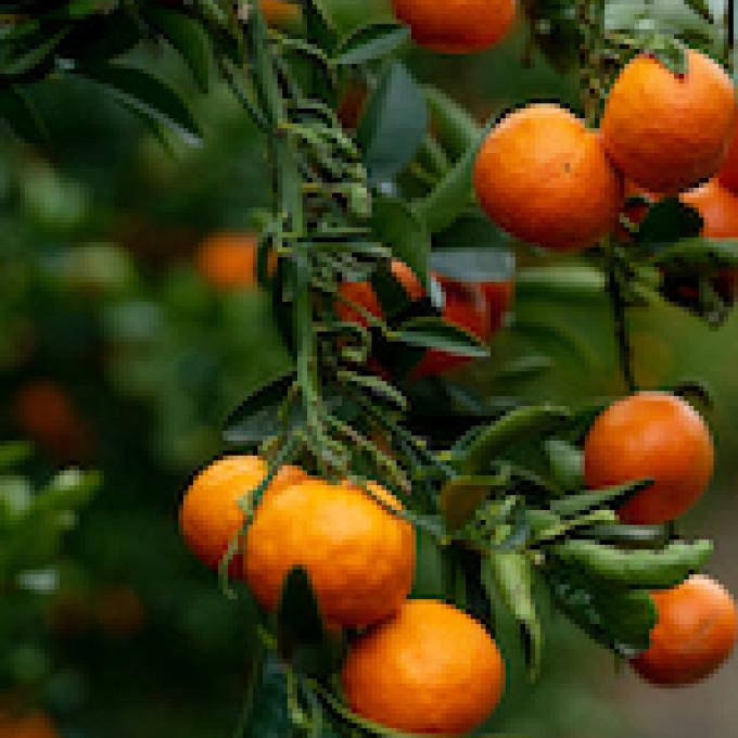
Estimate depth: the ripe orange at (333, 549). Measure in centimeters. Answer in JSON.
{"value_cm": 77.0}
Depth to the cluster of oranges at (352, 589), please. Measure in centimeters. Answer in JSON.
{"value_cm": 78.5}
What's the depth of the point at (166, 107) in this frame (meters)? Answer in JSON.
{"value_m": 1.041}
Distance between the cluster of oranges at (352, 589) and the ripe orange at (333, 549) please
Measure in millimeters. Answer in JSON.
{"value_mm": 22}
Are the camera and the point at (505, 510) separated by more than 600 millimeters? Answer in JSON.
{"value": true}
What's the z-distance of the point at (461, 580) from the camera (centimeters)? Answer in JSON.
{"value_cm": 88.0}
